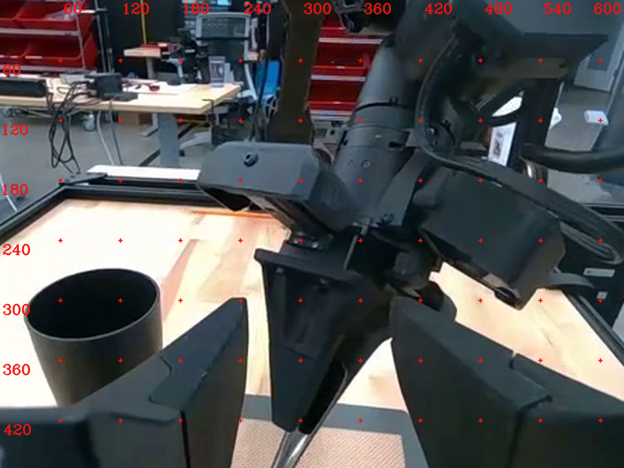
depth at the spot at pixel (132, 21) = 181.4 in
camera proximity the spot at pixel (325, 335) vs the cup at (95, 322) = the spot at pixel (325, 335)
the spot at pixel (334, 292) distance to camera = 7.7 in
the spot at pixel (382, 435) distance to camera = 13.8 in
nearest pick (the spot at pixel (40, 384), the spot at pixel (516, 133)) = the spot at pixel (40, 384)
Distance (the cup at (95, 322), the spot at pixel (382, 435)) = 9.0 in
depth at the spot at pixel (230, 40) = 134.4 in
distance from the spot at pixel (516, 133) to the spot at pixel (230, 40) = 124.3 in
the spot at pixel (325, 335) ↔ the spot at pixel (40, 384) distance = 12.0 in
